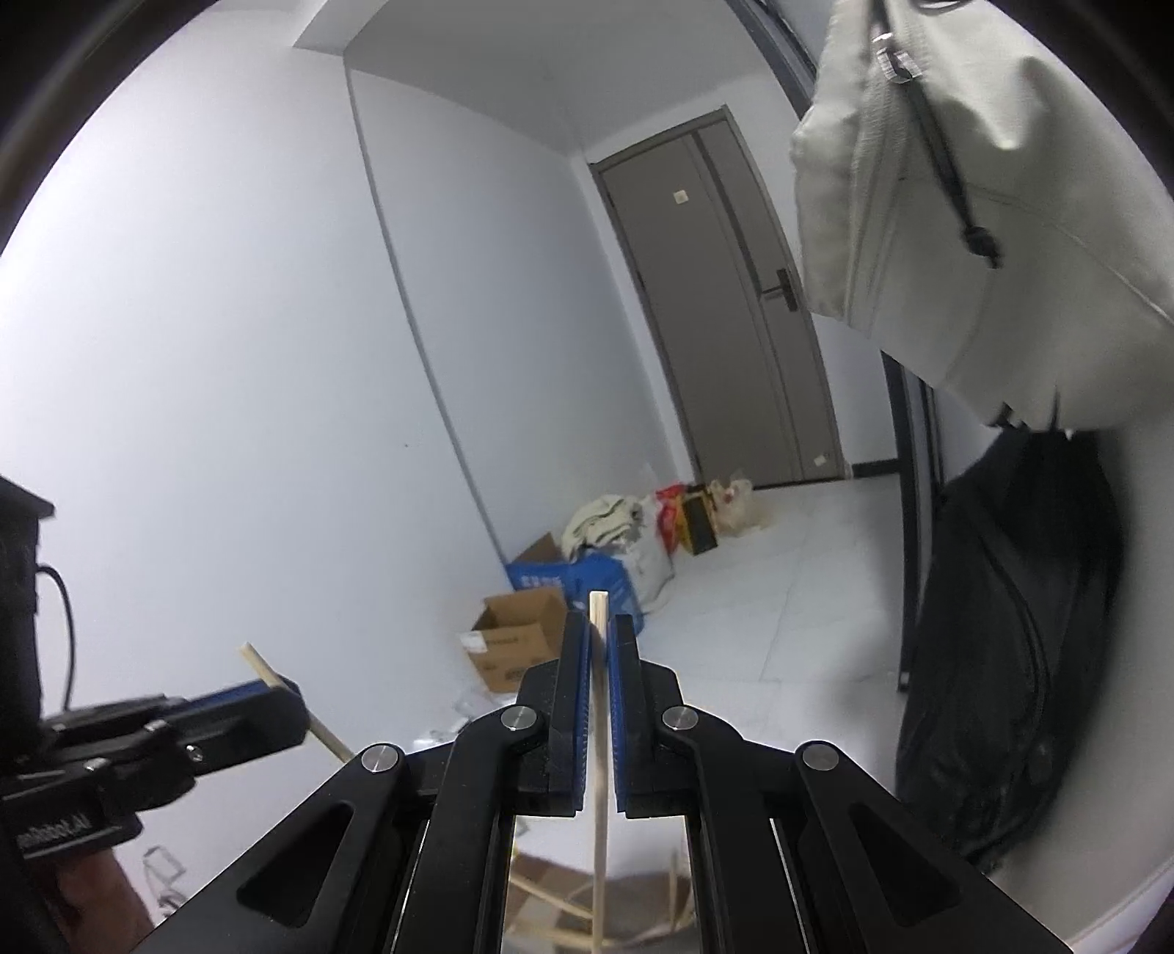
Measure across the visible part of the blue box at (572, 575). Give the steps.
Actual size ~ 41.9 cm
Edges: (518, 556), (636, 599)
Size in the image = sqrt((636 - 518)**2 + (599 - 556)**2) = 126 px
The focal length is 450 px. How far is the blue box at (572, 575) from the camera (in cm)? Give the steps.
Distance = focal length * actual size / size in the image = 450 * 41.9 / 126 = 149.6 cm
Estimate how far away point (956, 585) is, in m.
0.269
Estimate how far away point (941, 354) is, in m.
0.156
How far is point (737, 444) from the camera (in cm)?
242.0
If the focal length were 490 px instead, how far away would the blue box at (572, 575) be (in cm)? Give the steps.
Distance = focal length * actual size / size in the image = 490 * 41.9 / 126 = 162.9 cm
